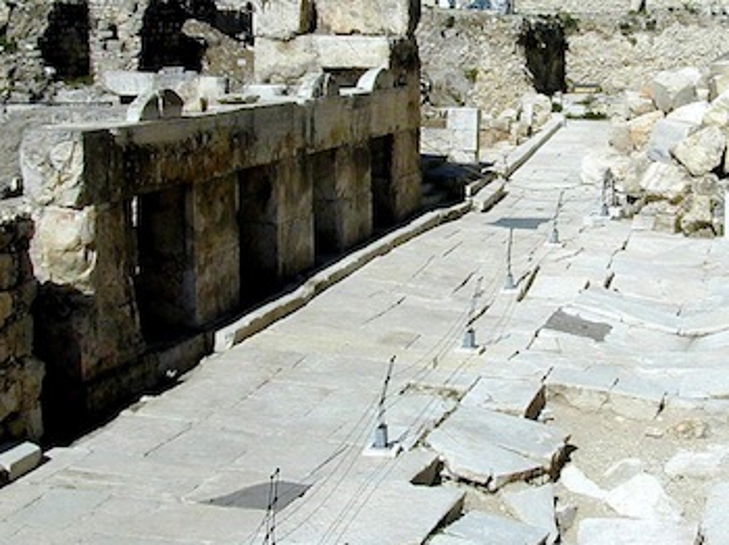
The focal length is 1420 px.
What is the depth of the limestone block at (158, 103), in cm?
961.7
